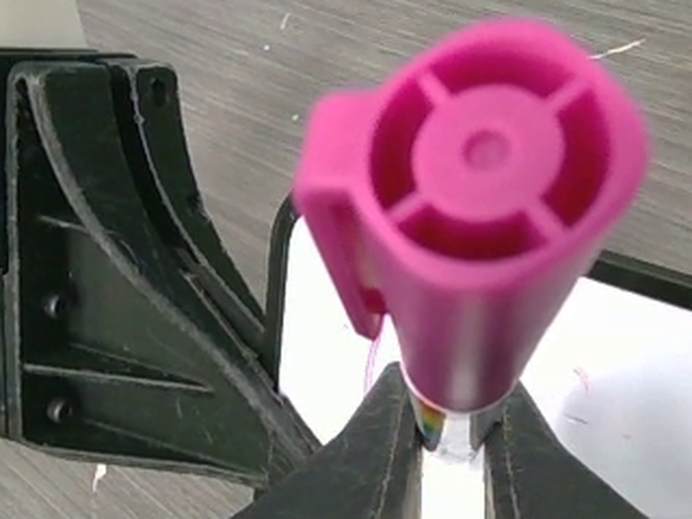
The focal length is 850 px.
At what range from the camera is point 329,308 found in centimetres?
21.8

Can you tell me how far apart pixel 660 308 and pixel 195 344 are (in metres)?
0.117

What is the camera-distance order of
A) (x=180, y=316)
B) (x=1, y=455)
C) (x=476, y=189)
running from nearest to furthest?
(x=476, y=189)
(x=180, y=316)
(x=1, y=455)

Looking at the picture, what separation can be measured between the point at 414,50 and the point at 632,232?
5.97 inches

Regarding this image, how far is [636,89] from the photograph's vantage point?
343 millimetres

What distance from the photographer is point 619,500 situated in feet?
0.279

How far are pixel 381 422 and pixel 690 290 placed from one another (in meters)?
0.074

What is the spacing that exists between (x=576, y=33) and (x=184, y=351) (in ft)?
0.788

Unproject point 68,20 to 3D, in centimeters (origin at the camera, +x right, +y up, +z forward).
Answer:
(-7.5, 6.6, 24.9)

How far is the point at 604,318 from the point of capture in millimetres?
163

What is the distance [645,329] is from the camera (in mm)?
157

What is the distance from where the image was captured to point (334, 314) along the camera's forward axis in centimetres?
21.8

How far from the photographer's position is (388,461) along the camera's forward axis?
0.324ft

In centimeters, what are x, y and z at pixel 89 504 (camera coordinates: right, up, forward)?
(-11.1, -10.8, 38.7)

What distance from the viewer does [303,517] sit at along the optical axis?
0.082 m

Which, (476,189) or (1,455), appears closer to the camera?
(476,189)

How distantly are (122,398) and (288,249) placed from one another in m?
0.060

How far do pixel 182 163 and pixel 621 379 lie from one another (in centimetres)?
14.0

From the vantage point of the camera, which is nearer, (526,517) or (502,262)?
(502,262)

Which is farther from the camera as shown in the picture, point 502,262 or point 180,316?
point 180,316

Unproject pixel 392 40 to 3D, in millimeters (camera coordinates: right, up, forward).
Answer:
(24, 108, 421)

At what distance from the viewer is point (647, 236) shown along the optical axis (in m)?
0.312

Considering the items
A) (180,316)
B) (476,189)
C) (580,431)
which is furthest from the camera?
(180,316)
